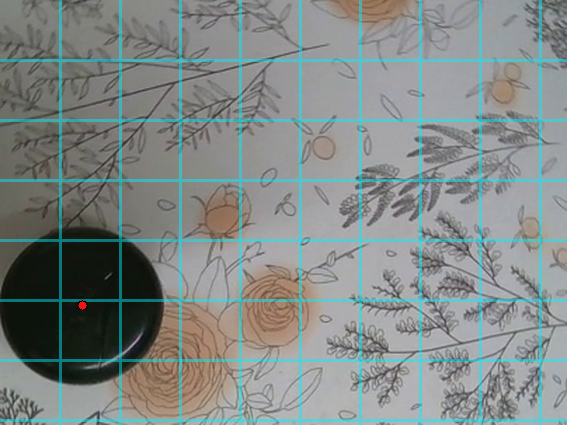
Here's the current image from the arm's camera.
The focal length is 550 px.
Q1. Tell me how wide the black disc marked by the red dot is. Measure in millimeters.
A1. 48 mm wide.

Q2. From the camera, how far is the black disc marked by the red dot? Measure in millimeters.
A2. It's roughly 164 mm from the lens.

